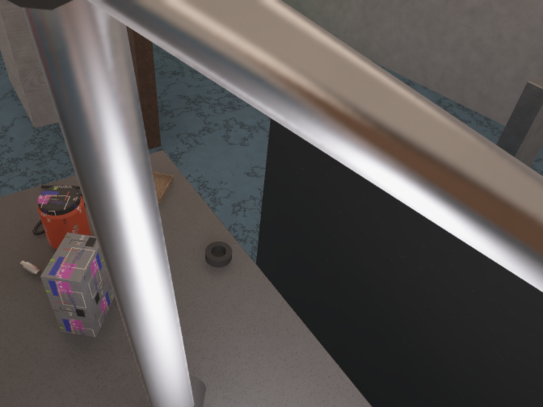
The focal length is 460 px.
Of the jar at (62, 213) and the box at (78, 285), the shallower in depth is the box.
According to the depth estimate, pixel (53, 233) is 90.9 cm from the camera.
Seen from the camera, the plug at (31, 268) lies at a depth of 88.7 cm.
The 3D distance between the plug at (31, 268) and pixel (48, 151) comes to 176.1 cm.
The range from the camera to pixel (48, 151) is 244.1 cm.
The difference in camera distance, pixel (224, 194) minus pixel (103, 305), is 148.8 cm.
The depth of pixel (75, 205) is 89.5 cm.
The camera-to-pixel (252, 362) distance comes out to 80.0 cm.
